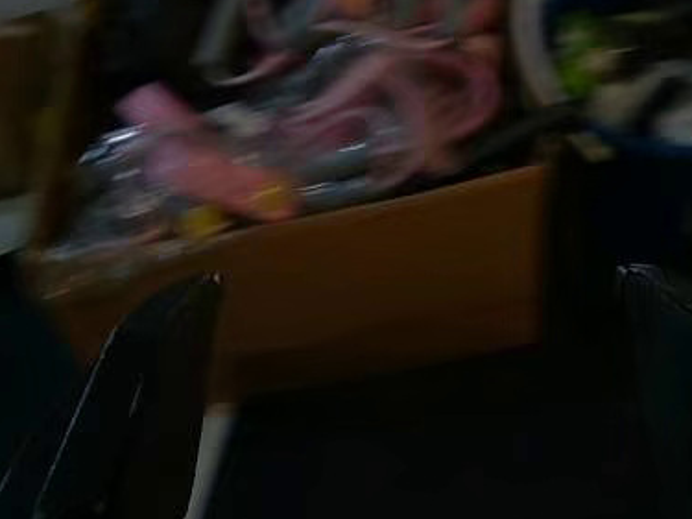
Which is at a greater distance from the camera, the spot at pixel (139, 139) or the spot at pixel (451, 350)?
=> the spot at pixel (451, 350)
Estimate the distance between the camera and the spot at pixel (143, 281).
=> 69.2 cm
Seen from the camera, which is farther off, the spot at pixel (299, 72) or the spot at pixel (154, 163)?
=> the spot at pixel (299, 72)
Quick one: depth of the spot at pixel (373, 17)?
=> 75.7 cm
Estimate the distance that separates the spot at pixel (143, 281) and the spot at pixel (373, 17).
=> 34.7 cm
What's the z-distance of the spot at pixel (272, 198) from the camera?
=> 66.9 cm
